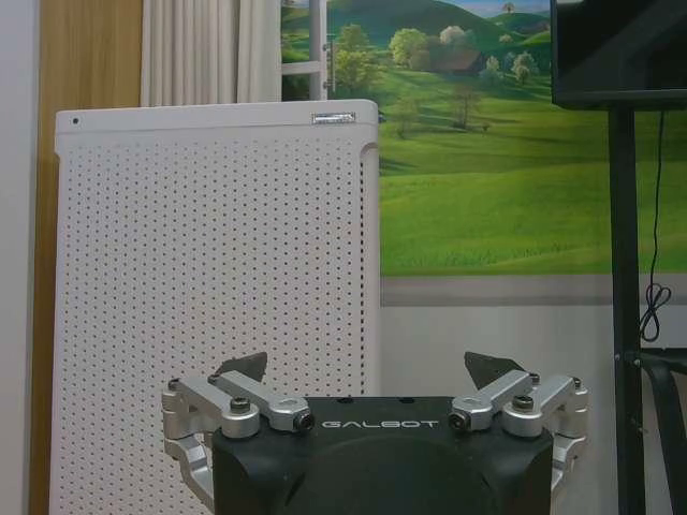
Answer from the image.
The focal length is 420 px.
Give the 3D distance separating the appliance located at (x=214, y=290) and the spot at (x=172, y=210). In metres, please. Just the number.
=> 0.147
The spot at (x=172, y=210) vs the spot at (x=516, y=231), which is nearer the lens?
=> spot at (x=172, y=210)
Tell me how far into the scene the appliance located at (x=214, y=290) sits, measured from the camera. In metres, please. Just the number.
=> 0.674
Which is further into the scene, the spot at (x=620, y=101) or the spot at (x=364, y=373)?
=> spot at (x=620, y=101)
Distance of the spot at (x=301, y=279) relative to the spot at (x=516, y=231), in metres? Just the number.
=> 0.726
